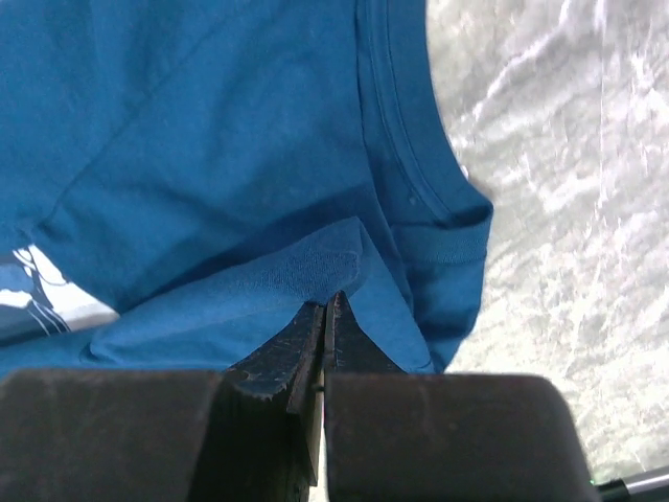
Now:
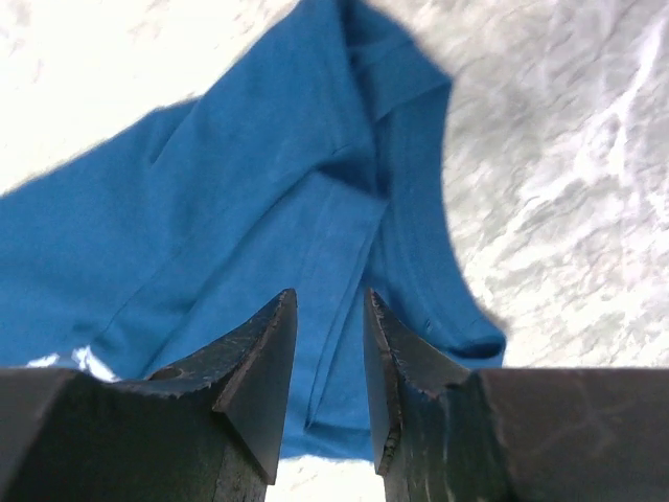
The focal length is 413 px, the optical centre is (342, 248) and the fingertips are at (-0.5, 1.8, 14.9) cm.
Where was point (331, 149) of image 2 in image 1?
out of view
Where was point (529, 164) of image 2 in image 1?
[512, 16]
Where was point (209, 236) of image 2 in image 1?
[170, 96]
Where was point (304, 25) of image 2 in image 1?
out of view
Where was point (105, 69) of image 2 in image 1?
out of view
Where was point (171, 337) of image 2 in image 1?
[129, 220]
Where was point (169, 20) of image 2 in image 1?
out of view
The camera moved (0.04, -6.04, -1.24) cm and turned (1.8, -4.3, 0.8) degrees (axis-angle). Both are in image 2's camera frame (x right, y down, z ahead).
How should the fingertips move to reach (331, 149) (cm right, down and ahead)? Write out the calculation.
Same point in image 1: out of view, so can't triangulate
Estimated depth ~ 18.7 cm
Right of the camera = (x - centre x) * depth / focal length = (331 - 342) * 18.7 / 413 = -0.5 cm
Down from the camera = (y - centre y) * depth / focal length = (149 - 248) * 18.7 / 413 = -4.5 cm
Offset = (right, down, depth) - fingertips = (-0.5, -4.5, 18.7) - (-0.5, 1.8, 14.9) = (0.0, -6.3, 3.8) cm
Between the fingers? no
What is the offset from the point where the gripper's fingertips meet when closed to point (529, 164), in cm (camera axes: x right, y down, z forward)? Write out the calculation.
Same point in image 1: (512, 16)
Lens distortion: small
With the camera's turn undone = (512, 16) rotated by (-1.8, 4.3, -0.8) degrees = (543, 23)
Shift in y = 23 - 164 = -141 px
Pixels from centre = 23 - 248 = -225 px
Depth = (focal length * move down - pixels from centre * move ahead) / shift = (413 * (-6.04) - (-225) * (-1.24)) / (-141) = (-2494.52 - 279) / (-141) = -2773.52 / (-141) = 19.7 cm
Right of the camera = (x - centre x) * depth / focal length = (529 - 342) * 19.7 / 413 = 8.9 cm
Down from the camera = (y - centre y) * depth / focal length = (164 - 248) * 19.7 / 413 = -4.0 cm
Offset = (right, down, depth) - fingertips = (8.9, -4.0, 19.7) - (-0.5, 1.8, 14.9) = (9.4, -5.8, 4.8) cm
Between the fingers? no
